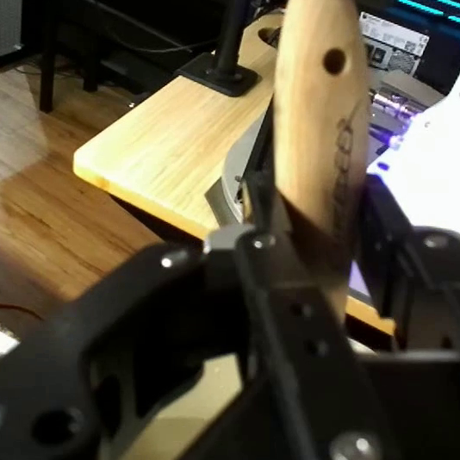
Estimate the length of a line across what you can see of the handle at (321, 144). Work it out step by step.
Actual span ~ 2.2 cm
Endpoints: (274, 144), (367, 144)
Span in pixels = 367 - 274 = 93 px
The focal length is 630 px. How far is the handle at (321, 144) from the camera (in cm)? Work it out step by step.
Depth = focal length * actual span / span in pixels = 630 * 2.2 / 93 = 14.9 cm
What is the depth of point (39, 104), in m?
2.27
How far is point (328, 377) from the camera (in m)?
0.08
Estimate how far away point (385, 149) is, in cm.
71.2
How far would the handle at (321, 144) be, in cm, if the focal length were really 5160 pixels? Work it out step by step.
Depth = focal length * actual span / span in pixels = 5160 * 2.2 / 93 = 122.1 cm
